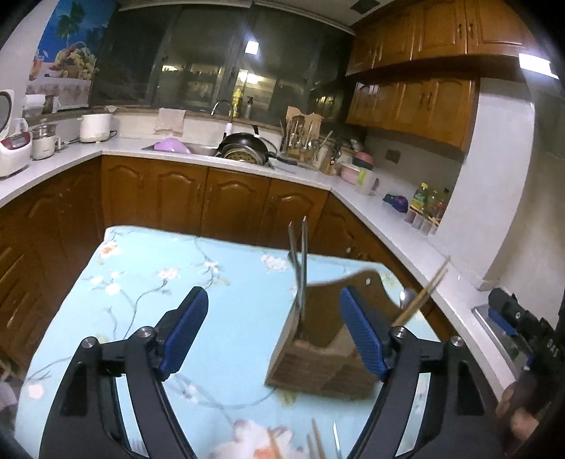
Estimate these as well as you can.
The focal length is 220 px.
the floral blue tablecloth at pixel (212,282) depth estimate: 399 mm
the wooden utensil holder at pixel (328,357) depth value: 193 mm
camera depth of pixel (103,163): 970 mm
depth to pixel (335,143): 1477 mm
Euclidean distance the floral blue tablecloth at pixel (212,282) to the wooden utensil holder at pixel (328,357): 271 mm
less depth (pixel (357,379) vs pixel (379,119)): Pixel (357,379)
